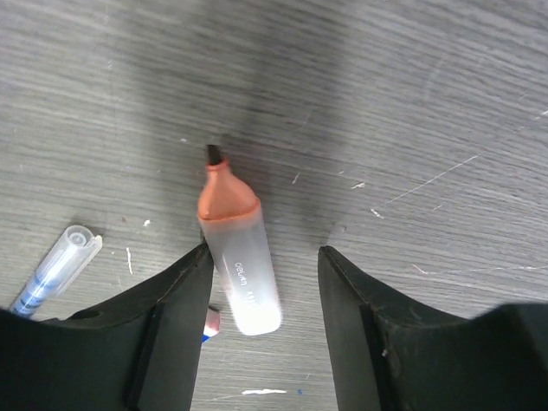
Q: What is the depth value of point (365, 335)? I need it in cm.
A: 7.3 cm from the camera.
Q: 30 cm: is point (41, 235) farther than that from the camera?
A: No.
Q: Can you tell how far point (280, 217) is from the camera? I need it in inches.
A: Approximately 5.6 in.
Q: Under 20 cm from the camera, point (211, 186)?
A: Yes.
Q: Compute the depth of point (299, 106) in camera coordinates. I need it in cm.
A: Approximately 11.3 cm.
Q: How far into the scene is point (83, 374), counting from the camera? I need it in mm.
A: 51 mm, roughly.
